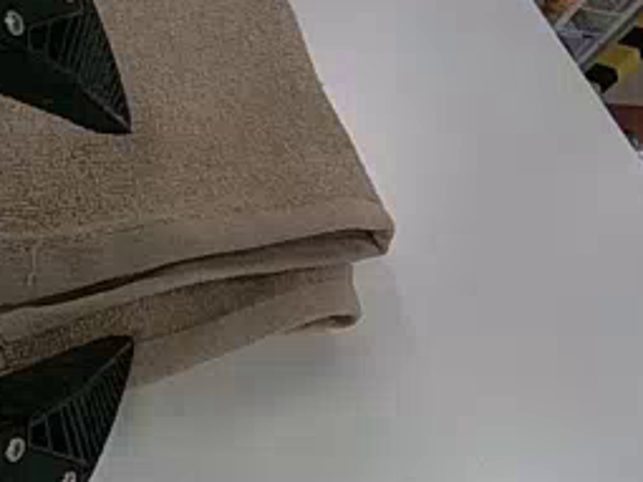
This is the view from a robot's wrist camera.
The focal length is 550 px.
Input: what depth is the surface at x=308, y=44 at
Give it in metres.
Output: ~0.364 metres
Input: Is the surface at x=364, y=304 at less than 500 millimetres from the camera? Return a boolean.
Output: true
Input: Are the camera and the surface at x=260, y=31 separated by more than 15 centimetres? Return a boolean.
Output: true
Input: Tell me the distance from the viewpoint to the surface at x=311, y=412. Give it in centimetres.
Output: ~23.8 centimetres
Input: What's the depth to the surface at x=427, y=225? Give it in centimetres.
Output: ~32.3 centimetres
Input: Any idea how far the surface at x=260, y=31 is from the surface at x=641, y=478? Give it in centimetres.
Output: ~33.3 centimetres
